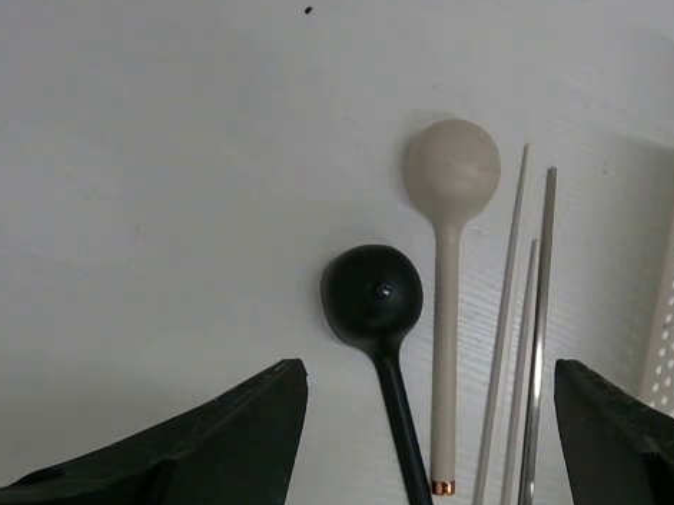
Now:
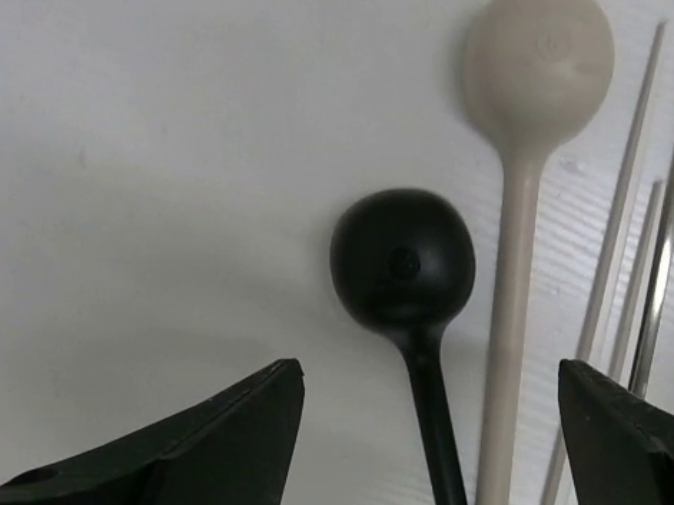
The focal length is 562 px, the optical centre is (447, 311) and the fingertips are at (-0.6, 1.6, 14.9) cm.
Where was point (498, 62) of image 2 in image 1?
[431, 165]
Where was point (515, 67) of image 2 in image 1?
[442, 168]
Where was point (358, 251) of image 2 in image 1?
[346, 284]
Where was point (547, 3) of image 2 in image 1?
[459, 131]
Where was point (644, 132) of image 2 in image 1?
[523, 209]
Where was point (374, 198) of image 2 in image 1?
[353, 250]
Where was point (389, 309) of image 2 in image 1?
[369, 322]
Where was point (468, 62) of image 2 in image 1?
[409, 166]
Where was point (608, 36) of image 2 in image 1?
[496, 151]
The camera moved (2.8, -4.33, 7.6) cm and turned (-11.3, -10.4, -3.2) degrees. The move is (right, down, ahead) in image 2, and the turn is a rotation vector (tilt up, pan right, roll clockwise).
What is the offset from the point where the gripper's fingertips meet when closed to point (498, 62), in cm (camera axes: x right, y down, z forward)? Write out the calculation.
In image 1: (431, 165)
Lens distortion: small
With the camera's turn undone = (431, 165) rotated by (11.3, 10.4, 3.2) degrees = (549, 38)
Parallax in x = 549 − 498 = 51 px
Pixels from centre = 549 − 447 = 102 px
Depth = (focal length × move right − pixels from centre × move ahead) ÷ parallax = (562 × 2.8 − 102 × 7.6) ÷ 51 = (1573.6 − 775.2) ÷ 51 = 798.4 ÷ 51 = 15.7 cm
Right of the camera = (x − centre x) × depth ÷ focal length = (498 − 447) × 15.7 ÷ 562 = 1.4 cm
Down from the camera = (y − centre y) × depth ÷ focal length = (62 − 311) × 15.7 ÷ 562 = -7.0 cm
Offset = (right, down, depth) − fingertips = (1.4, -7.0, 15.7) − (-0.6, 1.6, 14.9) = (2.0, -8.6, 0.8) cm
Would closing now pinch that exact spot? no
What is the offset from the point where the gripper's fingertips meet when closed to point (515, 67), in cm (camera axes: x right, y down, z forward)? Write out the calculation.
In image 1: (442, 168)
Lens distortion: small
With the camera's turn undone = (442, 168) rotated by (11.3, 10.4, 3.2) degrees = (561, 41)
Parallax in x = 561 − 515 = 46 px
Pixels from centre = 561 − 447 = 114 px
Depth = (focal length × move right − pixels from centre × move ahead) ÷ parallax = (562 × 2.8 − 114 × 7.6) ÷ 46 = (1573.6 − 866.4) ÷ 46 = 707.2 ÷ 46 = 15.4 cm
Right of the camera = (x − centre x) × depth ÷ focal length = (515 − 447) × 15.4 ÷ 562 = 1.9 cm
Down from the camera = (y − centre y) × depth ÷ focal length = (67 − 311) × 15.4 ÷ 562 = -6.7 cm
Offset = (right, down, depth) − fingertips = (1.9, -6.7, 15.4) − (-0.6, 1.6, 14.9) = (2.5, -8.3, 0.5) cm
Would closing now pinch that exact spot? no
